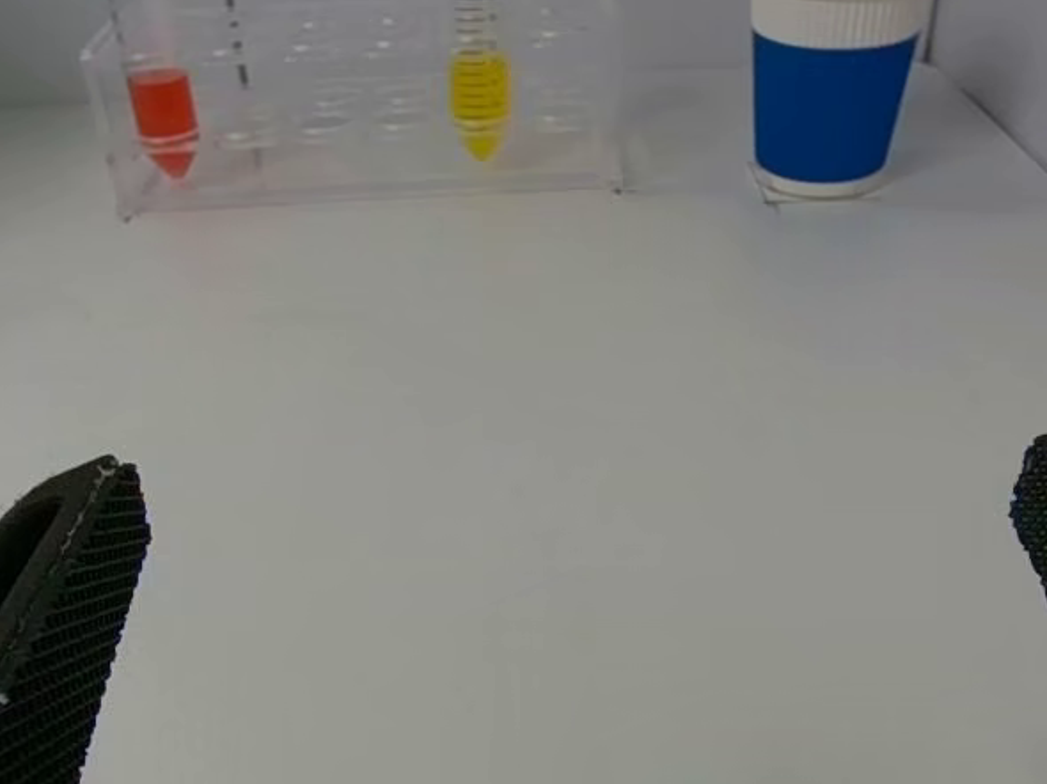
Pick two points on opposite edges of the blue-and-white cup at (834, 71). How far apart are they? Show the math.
True size ~ 6.4 cm
Edges: (753, 71), (907, 71)
Size in the image = 907 - 753 = 154 px
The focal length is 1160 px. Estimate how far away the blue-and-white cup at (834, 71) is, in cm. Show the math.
Depth = focal length * true size / size in the image = 1160 * 6.4 / 154 = 48.2 cm
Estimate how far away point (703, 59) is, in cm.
67.2
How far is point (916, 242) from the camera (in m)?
0.485
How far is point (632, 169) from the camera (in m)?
0.558
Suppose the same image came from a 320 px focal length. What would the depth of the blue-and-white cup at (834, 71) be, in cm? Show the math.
Depth = focal length * true size / size in the image = 320 * 6.4 / 154 = 13.3 cm
